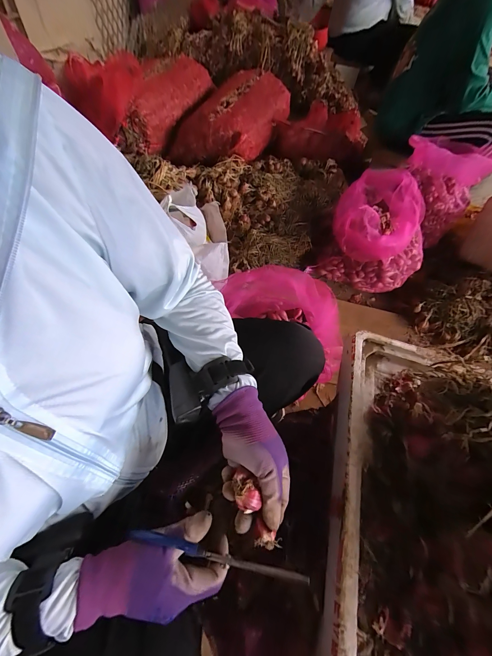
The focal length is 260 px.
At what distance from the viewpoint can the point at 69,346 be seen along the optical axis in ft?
0.648

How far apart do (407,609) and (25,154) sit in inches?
22.42

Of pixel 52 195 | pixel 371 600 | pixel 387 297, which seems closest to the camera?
pixel 52 195

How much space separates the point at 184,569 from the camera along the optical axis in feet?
0.892

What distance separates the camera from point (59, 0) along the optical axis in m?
1.100

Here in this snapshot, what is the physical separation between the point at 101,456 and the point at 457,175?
4.574ft

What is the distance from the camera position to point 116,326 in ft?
0.757

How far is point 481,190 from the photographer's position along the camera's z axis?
1410 mm

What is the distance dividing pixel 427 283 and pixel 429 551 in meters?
0.906

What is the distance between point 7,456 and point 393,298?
1158 mm

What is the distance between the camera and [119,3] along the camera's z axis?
1277mm

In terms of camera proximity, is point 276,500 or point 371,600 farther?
point 371,600

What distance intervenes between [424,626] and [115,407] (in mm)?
441

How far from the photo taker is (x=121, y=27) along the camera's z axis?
1.332m

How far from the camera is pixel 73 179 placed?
0.570ft

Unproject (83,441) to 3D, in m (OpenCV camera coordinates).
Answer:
(-0.135, 0.094, 0.219)

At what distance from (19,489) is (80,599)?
154 millimetres

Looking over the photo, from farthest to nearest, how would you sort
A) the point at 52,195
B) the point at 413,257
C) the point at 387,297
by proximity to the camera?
the point at 387,297
the point at 413,257
the point at 52,195

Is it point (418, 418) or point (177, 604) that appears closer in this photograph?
point (177, 604)

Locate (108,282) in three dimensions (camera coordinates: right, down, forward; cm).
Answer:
(-11.2, -3.7, 21.5)

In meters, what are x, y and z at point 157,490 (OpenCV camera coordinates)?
(-0.138, 0.254, 0.412)

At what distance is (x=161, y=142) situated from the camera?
4.029 feet

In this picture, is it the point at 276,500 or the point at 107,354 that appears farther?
the point at 276,500
